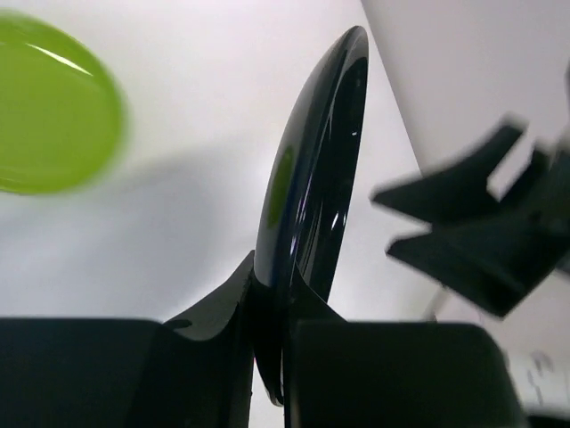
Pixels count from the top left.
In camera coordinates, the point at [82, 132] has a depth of 31 cm.
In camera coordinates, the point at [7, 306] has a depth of 26 cm.
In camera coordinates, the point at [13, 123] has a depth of 28 cm.
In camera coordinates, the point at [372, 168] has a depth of 64 cm.
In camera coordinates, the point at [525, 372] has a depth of 49 cm.
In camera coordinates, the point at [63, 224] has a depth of 30 cm.
